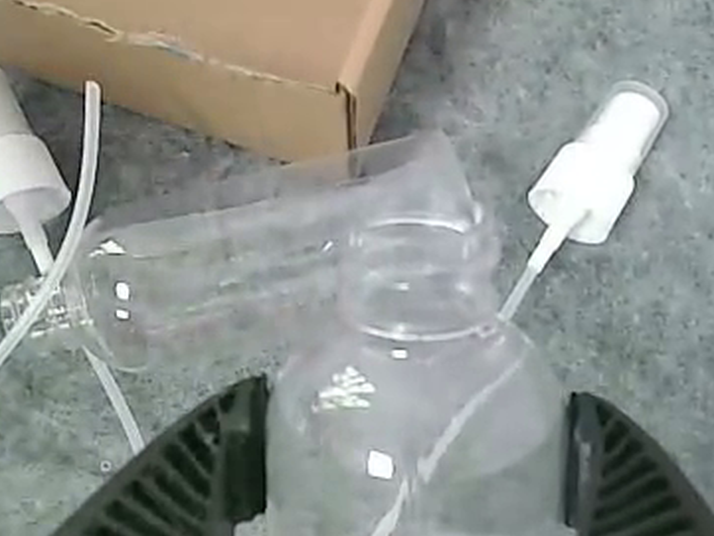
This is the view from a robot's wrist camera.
Range to the spot at pixel [84, 378]?
Answer:
0.240 m
Quick one: the spot at pixel [667, 339] nearer the lens than the spot at pixel [529, 418]? (yes/no)
Answer:
No
Report the depth value at the spot at pixel [289, 4].
Answer:
0.273 m
what is distance of the spot at pixel [200, 339] to the camera
Answer:
0.234 m
the depth at the spot at pixel [659, 165]?
Answer:
0.251 m
Say whether the spot at pixel [548, 93] is located less than 0.1 m from the camera that shot this. (yes/no)
Answer:
No
